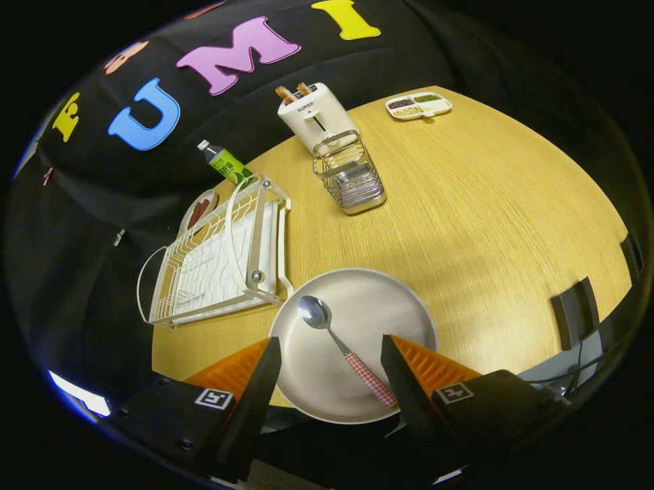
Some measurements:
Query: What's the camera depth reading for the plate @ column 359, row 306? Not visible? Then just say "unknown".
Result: It's about 24.9 cm away.
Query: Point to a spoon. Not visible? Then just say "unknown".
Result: column 338, row 344
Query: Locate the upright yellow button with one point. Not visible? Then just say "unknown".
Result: unknown
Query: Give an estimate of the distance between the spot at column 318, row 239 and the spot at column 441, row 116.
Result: The distance is about 41.1 cm.
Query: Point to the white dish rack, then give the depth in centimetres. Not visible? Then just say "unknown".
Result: column 223, row 262, 44.8 cm
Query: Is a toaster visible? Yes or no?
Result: yes
